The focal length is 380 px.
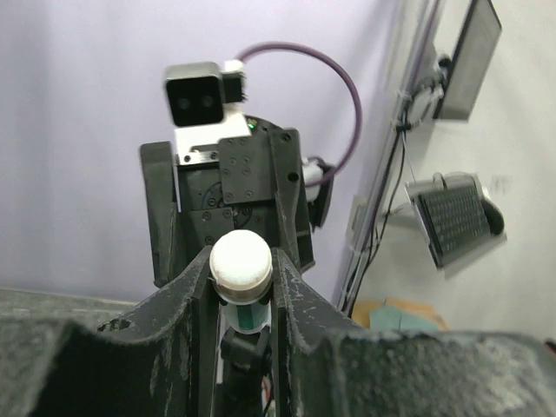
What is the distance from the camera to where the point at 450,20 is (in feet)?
2.778

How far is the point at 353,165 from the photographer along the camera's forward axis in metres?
0.884

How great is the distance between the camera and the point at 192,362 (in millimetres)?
85

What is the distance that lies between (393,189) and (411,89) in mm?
212

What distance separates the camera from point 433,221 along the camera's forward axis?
716 mm

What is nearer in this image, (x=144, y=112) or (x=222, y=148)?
(x=222, y=148)

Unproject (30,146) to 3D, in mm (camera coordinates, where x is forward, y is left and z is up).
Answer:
(752, 513, 129)

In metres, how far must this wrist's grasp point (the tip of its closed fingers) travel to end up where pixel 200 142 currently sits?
0.157

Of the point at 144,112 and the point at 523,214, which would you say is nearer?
the point at 144,112

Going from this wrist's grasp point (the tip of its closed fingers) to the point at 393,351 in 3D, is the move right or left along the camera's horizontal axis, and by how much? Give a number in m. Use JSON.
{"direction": "right", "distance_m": 0.022}

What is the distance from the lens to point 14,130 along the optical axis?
73.8 centimetres

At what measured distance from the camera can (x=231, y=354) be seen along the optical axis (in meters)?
0.586

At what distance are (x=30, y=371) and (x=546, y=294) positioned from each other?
157.3 centimetres

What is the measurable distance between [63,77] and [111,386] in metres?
0.831

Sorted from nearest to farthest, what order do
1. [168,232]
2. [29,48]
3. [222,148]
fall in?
[168,232] → [222,148] → [29,48]

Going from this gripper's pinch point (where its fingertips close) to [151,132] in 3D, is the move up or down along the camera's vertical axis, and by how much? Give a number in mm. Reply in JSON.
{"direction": "up", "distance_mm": 178}

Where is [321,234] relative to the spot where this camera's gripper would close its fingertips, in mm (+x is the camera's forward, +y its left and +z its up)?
(775, -118, -46)

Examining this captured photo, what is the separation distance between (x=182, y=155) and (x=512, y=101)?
1056mm

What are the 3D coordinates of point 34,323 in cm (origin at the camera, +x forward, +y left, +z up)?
(3.4, 2.3, -1.1)

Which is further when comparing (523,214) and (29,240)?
(523,214)

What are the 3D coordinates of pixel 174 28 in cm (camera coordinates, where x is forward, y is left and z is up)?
(72.5, 20.4, 35.3)

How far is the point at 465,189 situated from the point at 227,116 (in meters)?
0.763

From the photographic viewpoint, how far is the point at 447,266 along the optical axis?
28.10 inches

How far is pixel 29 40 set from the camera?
2.263ft

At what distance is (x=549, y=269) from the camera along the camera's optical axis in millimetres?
1245

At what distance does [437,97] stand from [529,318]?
41.28 inches

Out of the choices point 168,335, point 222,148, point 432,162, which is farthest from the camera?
point 432,162
